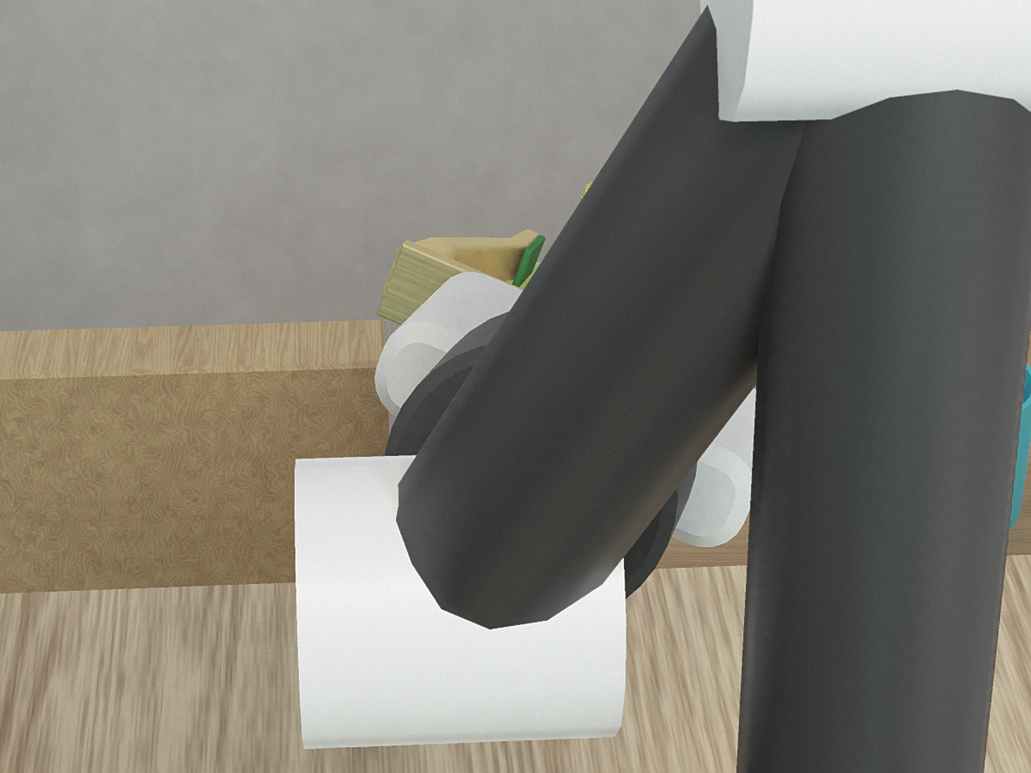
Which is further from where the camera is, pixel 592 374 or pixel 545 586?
pixel 545 586

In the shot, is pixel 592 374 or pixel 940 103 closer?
pixel 940 103

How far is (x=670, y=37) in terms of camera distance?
2557 mm

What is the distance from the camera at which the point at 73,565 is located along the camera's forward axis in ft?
6.220

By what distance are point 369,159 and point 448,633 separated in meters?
2.190

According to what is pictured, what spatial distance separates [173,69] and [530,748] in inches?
63.36

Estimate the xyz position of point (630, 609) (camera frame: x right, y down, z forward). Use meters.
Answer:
(0.054, 0.104, 1.163)

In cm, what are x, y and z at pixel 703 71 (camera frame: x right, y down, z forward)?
(2.9, -4.9, 38.7)

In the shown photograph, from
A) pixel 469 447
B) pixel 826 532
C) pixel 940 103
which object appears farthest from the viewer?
pixel 469 447

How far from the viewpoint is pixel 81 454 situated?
6.044ft

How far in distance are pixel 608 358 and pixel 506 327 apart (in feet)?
0.099

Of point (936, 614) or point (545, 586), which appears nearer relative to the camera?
point (936, 614)

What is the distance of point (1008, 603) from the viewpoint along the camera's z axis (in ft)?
3.839

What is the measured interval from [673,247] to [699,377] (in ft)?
0.088

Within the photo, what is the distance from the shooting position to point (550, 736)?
48.6 cm

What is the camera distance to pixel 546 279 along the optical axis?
426 millimetres

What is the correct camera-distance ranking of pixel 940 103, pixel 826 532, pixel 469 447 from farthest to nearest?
pixel 469 447 → pixel 826 532 → pixel 940 103

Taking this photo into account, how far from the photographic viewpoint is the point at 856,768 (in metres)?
0.418

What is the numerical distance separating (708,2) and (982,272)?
2.39 inches

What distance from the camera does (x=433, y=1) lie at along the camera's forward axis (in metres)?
2.533

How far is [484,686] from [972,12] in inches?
6.81

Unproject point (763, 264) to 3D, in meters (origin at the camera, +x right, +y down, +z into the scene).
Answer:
(0.039, -0.019, 0.396)

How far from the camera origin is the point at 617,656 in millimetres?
466
